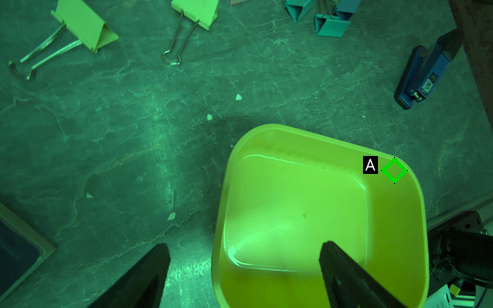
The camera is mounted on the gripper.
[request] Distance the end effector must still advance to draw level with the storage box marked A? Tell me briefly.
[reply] About 122mm.
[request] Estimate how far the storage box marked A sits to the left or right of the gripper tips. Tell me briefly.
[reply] Just about 190mm right.
